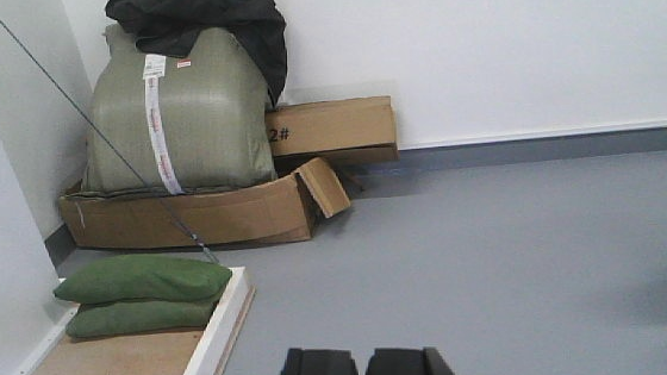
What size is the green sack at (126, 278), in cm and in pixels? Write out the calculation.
Actual span ≈ 46.6 cm
Endpoints: (63, 281), (229, 275)
Span in pixels = √((229 − 63)² + (281 − 275)²) = 166 px
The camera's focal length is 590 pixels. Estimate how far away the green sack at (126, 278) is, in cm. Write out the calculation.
Depth = focal length × actual span ÷ span in pixels = 590 × 46.6 ÷ 166 = 165.6 cm
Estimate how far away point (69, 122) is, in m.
2.311
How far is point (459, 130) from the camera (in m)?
2.446
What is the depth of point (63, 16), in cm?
233.1
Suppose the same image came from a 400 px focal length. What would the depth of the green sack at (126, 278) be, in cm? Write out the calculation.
Depth = focal length × actual span ÷ span in pixels = 400 × 46.6 ÷ 166 = 112.3 cm
